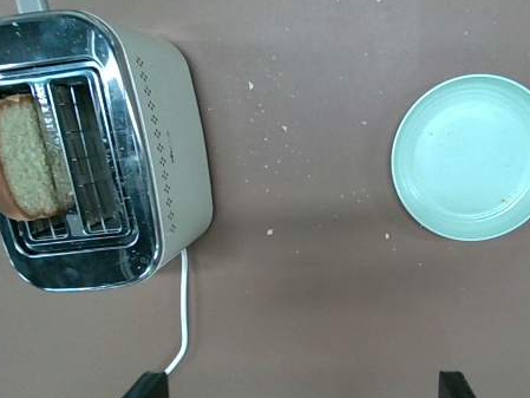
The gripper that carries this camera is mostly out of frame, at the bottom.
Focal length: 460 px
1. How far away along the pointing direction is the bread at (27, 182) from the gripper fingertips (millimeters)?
Something like 222 millimeters.
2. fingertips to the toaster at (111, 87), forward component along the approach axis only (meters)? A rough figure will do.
It's 0.23 meters.
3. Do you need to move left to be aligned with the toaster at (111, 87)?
Yes
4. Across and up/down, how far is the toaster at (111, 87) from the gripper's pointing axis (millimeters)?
It's 179 millimeters left and 144 millimeters up.
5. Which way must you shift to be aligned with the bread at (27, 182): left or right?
Left!
